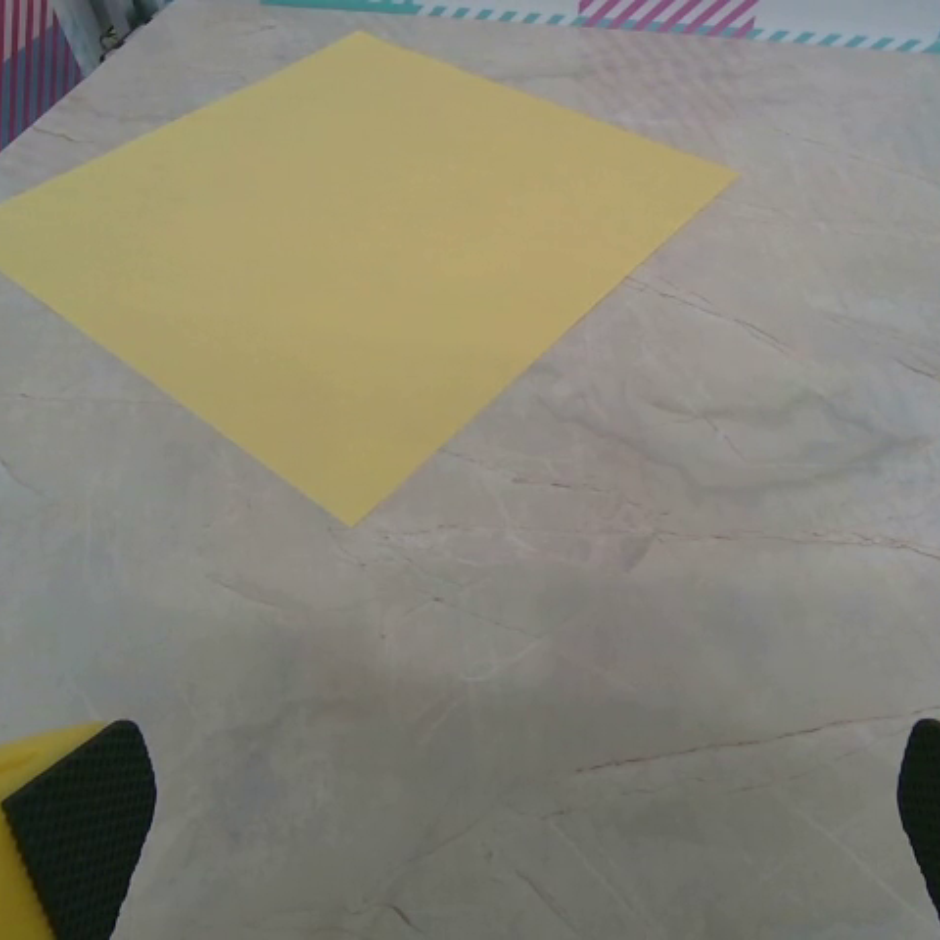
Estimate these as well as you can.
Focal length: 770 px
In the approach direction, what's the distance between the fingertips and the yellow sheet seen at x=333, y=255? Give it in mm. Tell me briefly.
Close to 188 millimeters.
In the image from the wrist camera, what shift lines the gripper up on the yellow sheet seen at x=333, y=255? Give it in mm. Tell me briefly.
Roughly 59 millimeters left and 26 millimeters up.
